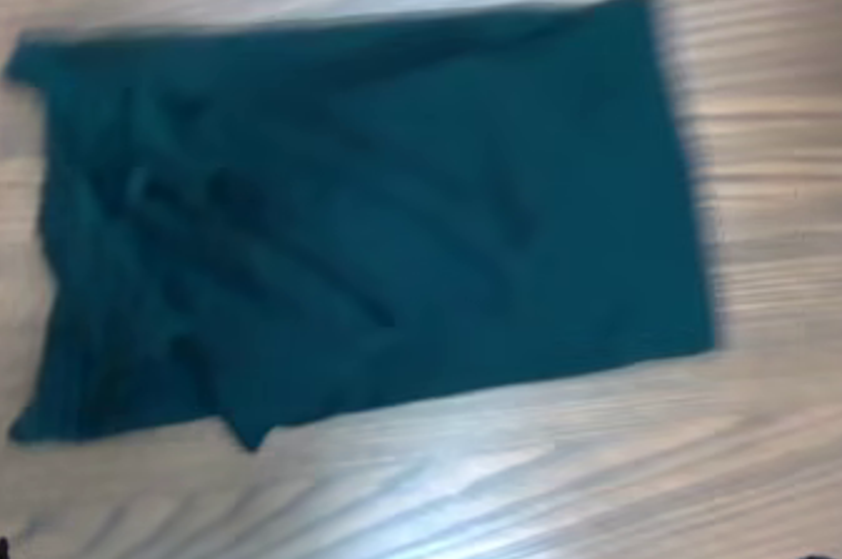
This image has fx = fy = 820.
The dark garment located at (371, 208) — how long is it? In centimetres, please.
30.4 cm

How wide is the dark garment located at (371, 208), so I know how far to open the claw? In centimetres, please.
18.0 cm

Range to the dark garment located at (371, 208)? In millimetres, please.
377 mm

